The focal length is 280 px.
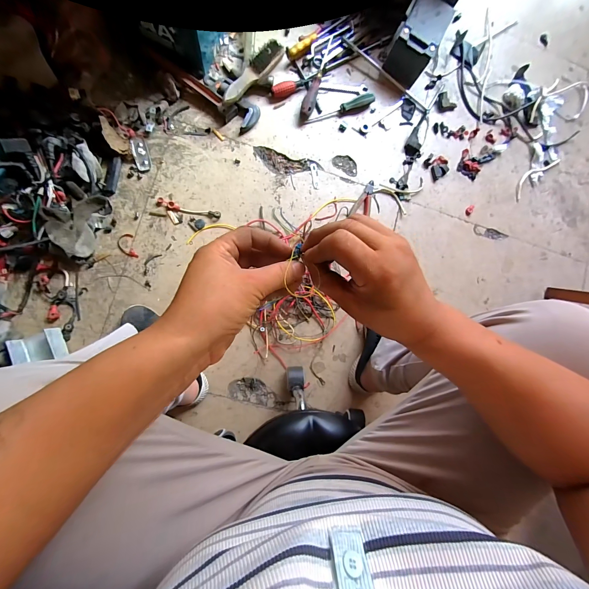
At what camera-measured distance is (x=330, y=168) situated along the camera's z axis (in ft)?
2.388

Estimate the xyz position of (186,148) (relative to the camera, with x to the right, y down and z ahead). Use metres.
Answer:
(-0.259, -0.348, 0.677)

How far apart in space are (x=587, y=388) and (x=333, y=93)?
795 millimetres

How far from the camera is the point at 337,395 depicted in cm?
69.3

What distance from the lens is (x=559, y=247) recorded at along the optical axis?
0.811 meters

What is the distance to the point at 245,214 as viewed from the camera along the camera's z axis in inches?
27.00

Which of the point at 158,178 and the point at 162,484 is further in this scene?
the point at 158,178

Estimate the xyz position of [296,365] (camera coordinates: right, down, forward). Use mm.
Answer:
(4, 167, 671)

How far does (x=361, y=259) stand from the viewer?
20.5 cm

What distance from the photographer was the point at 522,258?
2.600 feet

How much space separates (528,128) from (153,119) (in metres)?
1.012

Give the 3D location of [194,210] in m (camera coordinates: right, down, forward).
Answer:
(-0.236, -0.197, 0.667)

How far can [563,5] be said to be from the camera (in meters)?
0.879

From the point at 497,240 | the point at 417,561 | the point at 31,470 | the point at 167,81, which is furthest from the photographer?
the point at 497,240

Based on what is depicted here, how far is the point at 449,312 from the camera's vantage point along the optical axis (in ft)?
0.823

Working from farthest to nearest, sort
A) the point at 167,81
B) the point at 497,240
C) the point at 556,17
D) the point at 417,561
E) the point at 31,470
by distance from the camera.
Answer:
the point at 556,17, the point at 497,240, the point at 167,81, the point at 417,561, the point at 31,470

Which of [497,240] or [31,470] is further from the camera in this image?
[497,240]

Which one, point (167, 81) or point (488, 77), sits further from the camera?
point (488, 77)

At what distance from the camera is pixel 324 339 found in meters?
0.693

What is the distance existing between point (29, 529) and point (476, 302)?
2.906 ft

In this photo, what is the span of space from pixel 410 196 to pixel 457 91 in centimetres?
34.5

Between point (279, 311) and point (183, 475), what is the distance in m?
0.413

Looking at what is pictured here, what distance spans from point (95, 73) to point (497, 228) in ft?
3.430
